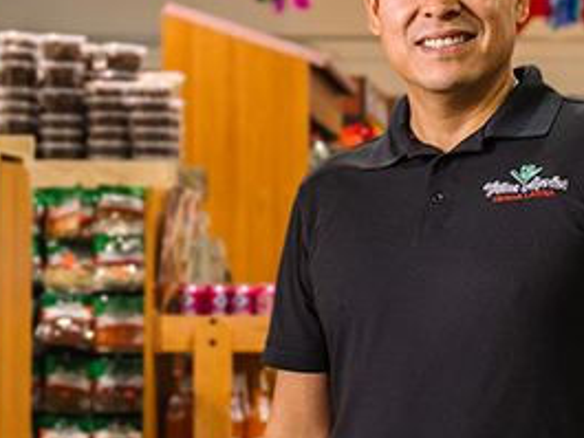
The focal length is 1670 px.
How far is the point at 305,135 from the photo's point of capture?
6.54 metres

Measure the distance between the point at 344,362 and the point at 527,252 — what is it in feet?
0.88

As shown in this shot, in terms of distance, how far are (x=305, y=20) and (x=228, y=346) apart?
287 inches

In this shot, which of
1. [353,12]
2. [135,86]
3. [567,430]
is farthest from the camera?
[353,12]

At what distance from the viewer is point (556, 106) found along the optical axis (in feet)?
6.62

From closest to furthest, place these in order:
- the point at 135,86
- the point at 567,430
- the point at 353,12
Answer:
the point at 567,430
the point at 135,86
the point at 353,12

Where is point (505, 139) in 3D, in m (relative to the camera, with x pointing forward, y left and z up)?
(2.00, -0.26, 0.10)

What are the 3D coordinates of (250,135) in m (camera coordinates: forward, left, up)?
(6.56, 0.16, 0.33)

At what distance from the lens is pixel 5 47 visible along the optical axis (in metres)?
5.95

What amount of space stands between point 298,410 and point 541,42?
406 inches

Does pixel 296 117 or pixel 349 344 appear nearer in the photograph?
pixel 349 344

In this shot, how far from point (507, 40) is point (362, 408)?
491mm

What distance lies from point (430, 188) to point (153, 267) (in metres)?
3.36

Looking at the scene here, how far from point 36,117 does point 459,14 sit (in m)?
3.99

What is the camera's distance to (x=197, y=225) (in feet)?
18.9

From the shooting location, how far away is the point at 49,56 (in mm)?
5883

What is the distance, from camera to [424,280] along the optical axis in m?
1.95

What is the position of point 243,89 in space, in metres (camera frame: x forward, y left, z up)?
(6.52, 0.19, 0.51)

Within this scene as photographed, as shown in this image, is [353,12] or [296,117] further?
[353,12]

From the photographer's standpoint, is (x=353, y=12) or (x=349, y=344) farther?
(x=353, y=12)

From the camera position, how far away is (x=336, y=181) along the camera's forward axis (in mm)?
2105

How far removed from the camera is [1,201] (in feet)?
13.8

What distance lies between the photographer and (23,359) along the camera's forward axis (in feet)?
14.4
